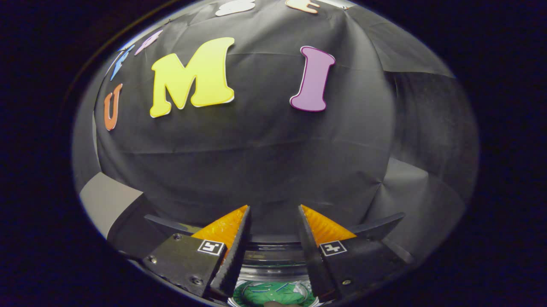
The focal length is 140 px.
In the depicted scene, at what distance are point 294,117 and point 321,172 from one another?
0.861 feet

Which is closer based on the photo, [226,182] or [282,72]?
[282,72]

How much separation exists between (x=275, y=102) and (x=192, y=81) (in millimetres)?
307

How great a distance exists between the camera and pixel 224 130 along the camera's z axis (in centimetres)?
42.5

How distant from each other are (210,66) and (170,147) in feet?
1.244

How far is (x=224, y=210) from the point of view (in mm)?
562

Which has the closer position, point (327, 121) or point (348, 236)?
point (348, 236)

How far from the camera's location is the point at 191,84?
13.04 inches

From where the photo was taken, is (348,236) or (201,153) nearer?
(348,236)

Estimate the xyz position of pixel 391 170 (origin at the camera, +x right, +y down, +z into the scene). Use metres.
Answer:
(0.456, 0.072, 0.402)

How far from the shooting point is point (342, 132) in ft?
1.457

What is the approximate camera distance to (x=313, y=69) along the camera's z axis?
0.356 metres

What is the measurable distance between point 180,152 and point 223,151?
186 mm

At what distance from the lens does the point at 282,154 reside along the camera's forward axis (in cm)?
48.1

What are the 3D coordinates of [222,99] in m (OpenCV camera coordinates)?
(-0.173, -0.203, 0.378)

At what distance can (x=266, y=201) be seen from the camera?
55.6 cm

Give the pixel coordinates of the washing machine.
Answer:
(274, 260)

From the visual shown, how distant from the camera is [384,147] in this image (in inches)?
16.41
